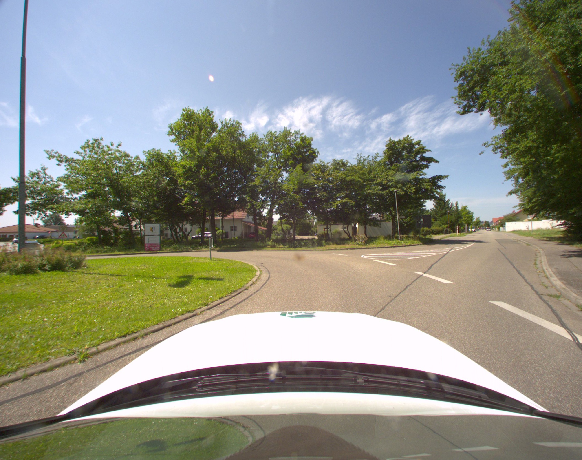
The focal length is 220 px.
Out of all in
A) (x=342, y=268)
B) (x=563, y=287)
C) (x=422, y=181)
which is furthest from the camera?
(x=422, y=181)

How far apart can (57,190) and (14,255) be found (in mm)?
24648

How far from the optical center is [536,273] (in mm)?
7047

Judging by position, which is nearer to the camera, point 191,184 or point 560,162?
point 560,162

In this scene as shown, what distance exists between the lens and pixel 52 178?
941 inches

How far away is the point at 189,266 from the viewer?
27.4 ft

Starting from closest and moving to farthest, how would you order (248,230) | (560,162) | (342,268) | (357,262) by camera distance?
(342,268)
(357,262)
(560,162)
(248,230)

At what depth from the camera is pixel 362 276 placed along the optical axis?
6846mm

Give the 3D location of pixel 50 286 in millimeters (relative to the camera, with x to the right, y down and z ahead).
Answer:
(-5943, 1376, 5284)

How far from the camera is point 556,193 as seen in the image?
49.2 ft

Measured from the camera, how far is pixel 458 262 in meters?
9.37

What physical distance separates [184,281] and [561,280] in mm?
10033

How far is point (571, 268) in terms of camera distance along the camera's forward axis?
7.16 meters

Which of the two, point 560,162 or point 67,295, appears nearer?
point 67,295

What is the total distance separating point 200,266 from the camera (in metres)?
8.30

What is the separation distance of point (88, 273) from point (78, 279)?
751mm

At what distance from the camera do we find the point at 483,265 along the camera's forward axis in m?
8.52

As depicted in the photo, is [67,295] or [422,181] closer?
[67,295]

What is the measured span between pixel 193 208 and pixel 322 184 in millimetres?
16121

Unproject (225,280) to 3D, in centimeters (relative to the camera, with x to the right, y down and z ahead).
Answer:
(-196, 144, 614)

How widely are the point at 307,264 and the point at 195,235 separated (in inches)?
1602

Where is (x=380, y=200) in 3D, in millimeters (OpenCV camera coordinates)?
(9264, -3004, 23749)

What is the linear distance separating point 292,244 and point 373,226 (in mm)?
18781
